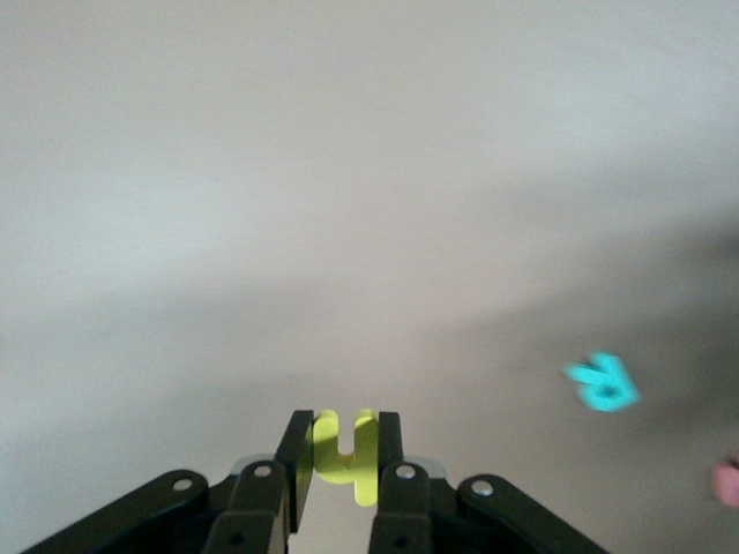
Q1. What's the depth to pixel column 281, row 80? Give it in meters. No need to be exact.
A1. ~0.26m

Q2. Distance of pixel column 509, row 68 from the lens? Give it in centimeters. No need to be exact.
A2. ~25cm

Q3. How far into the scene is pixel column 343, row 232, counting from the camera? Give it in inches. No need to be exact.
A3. ~11in

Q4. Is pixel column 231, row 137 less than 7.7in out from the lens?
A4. no

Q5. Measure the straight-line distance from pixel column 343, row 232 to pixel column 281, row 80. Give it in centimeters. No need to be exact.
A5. ~10cm

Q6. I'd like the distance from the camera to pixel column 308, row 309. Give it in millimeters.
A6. ~282mm

